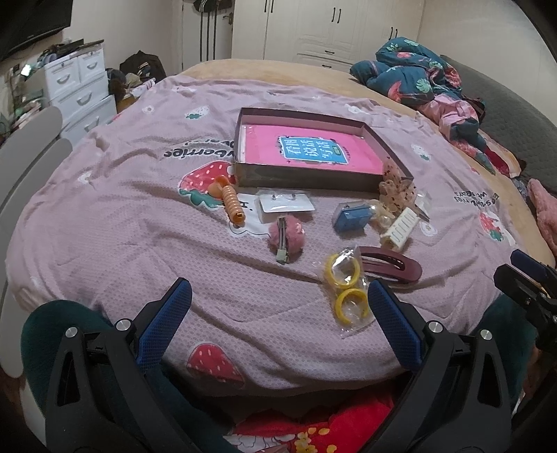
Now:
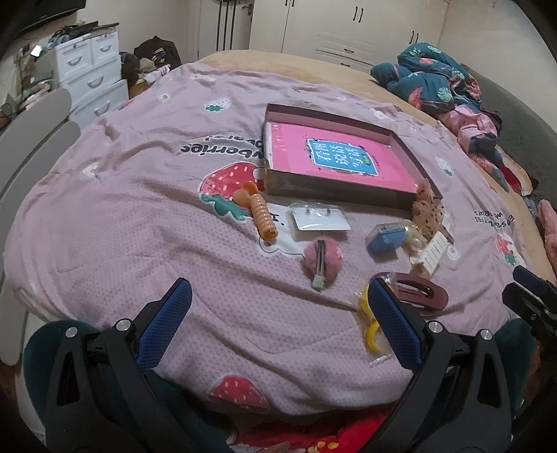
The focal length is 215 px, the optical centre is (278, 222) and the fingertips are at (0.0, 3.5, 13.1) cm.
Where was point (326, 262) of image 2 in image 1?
[287, 237]
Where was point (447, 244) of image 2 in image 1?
[417, 220]
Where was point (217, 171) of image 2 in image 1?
[194, 170]
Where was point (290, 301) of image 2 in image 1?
[257, 275]
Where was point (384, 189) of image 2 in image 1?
[351, 173]
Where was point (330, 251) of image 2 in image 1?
[290, 226]
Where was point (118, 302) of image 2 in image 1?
[108, 282]
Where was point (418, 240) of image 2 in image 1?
[387, 218]
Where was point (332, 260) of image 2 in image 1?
[292, 234]
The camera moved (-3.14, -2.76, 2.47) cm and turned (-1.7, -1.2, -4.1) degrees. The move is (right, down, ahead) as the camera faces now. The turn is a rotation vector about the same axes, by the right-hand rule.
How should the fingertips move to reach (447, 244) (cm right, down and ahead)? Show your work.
Same point in image 1: (417, 220)
Lens distortion: too large to triangulate
Depth by eye ≈ 22.0 cm
Right of the camera ≈ 22.5 cm
Down from the camera ≈ 3.0 cm
Offset = (right, down, depth) − fingertips = (22.5, 3.0, 22.0) − (0.0, 3.5, 13.1) = (22.5, -0.5, 8.9) cm
If I closed now, would that point be between the fingertips? no
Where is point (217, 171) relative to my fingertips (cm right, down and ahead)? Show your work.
Same point in image 1: (194, 170)
Lens distortion: too large to triangulate
Depth by eye ≈ 28.4 cm
Right of the camera ≈ -8.5 cm
Down from the camera ≈ -7.1 cm
Offset = (right, down, depth) − fingertips = (-8.5, -7.1, 28.4) − (0.0, 3.5, 13.1) = (-8.5, -10.6, 15.3) cm
If I closed now, would that point be between the fingertips? no
